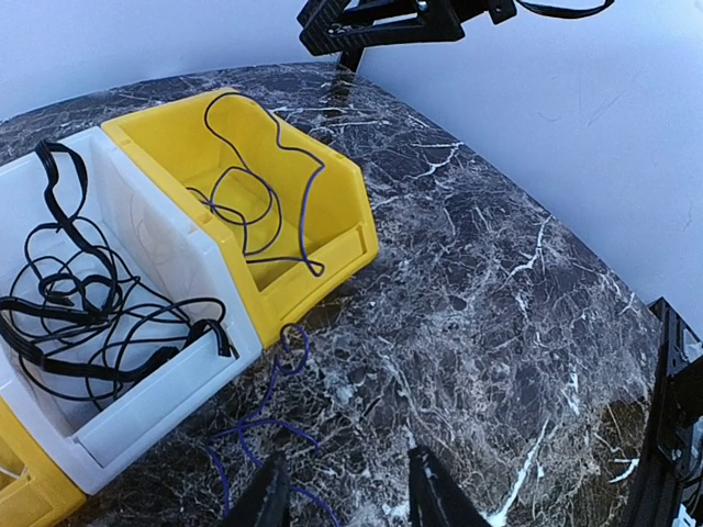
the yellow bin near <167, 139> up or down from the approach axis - Up.
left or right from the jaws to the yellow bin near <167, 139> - Left.
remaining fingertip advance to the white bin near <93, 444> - 2.0 centimeters.
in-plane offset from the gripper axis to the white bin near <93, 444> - 10.9 centimeters left; 3.4 centimeters down.
